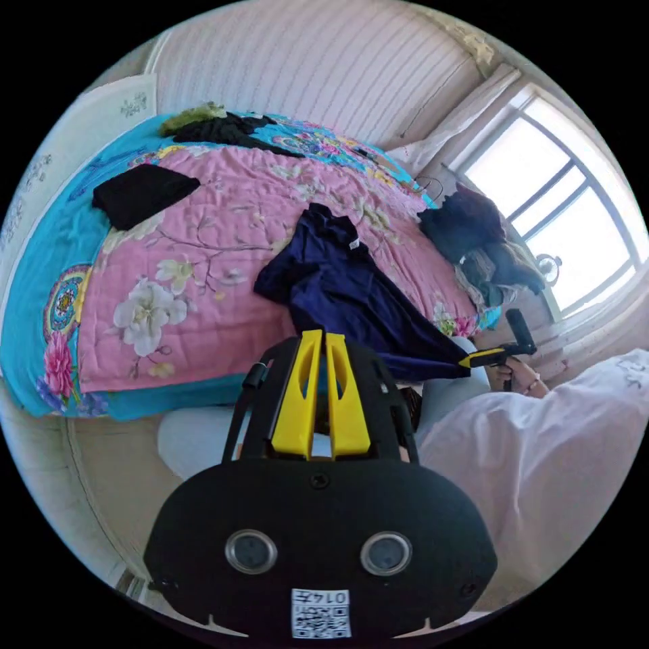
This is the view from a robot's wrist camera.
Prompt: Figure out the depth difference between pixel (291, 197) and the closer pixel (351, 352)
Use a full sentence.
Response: The depth of pixel (291, 197) exceeds that of pixel (351, 352) by 34.2 centimeters.

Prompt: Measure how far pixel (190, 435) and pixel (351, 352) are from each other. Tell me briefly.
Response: Straight-line distance, pixel (190, 435) to pixel (351, 352): 28.4 centimeters.

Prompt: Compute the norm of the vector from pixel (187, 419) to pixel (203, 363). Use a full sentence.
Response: The real-world distance between pixel (187, 419) and pixel (203, 363) is approximately 9.8 centimeters.

